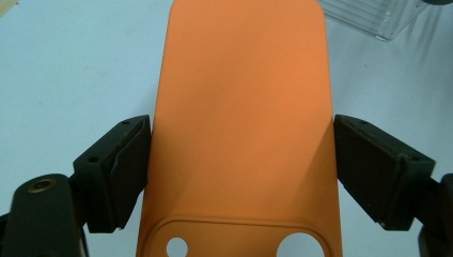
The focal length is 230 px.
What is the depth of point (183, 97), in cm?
9.2
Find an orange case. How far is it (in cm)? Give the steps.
Location: (240, 190)
Edge pixels: (154, 128), (331, 128)
Apparent size = 331 − 154 = 177 px
True size ≈ 6.9 cm
Depth = focal length × true size / apparent size = 230 × 6.9 / 177 = 9.0 cm
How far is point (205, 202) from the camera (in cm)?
8.2
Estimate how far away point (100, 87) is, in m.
0.235
